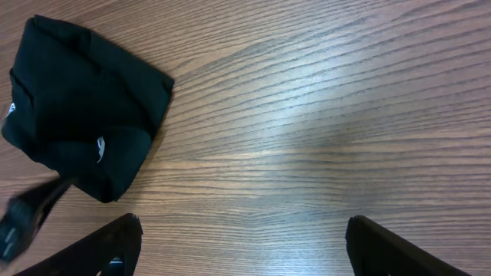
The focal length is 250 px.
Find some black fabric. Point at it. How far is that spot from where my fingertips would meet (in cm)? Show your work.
Where the fingertips would meet: at (242, 228), depth ≈ 9.5 cm
Black fabric: at (90, 94), depth ≈ 32.1 cm
Forward = object depth - fingertip depth = 32.1 - 9.5 = 22.6 cm
Right of the fingertips ≈ -19.8 cm
Down from the fingertips ≈ -9.0 cm
Distance = sqrt(forward^2 + right^2 + down^2) = sqrt(22.6^2 + (-19.8)^2 + (-9.0)^2) = 31.4 cm
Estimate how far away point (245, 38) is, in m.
0.277
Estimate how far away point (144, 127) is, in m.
0.319
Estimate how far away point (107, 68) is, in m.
0.324
